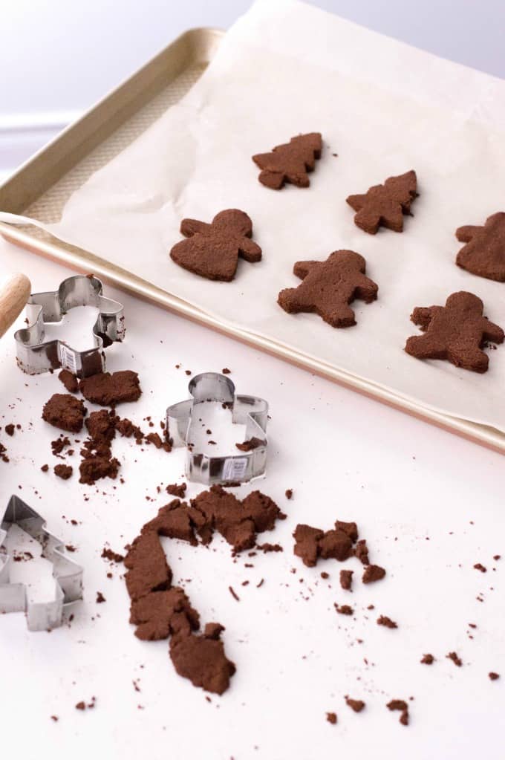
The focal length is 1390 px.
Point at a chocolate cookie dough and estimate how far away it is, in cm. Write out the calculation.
Position in the image: (330, 288)
Opposite edges: (277, 301), (369, 278)
Size in pixels = √((369 − 277)² + (301 − 278)²) = 95 px
Actual size ≈ 6.8 cm
Depth = focal length × actual size ÷ size in pixels = 1390 × 6.8 ÷ 95 = 99.5 cm
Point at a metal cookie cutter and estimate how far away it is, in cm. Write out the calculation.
Position in the image: (239, 416)
Opposite edges: (196, 375), (243, 482)
Size in pixels = √((243 − 196)² + (482 − 375)²) = 117 px
Actual size ≈ 7.6 cm
Depth = focal length × actual size ÷ size in pixels = 1390 × 7.6 ÷ 117 = 90.3 cm
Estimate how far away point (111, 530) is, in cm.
85.7
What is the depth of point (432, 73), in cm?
117.2
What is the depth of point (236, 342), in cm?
98.3
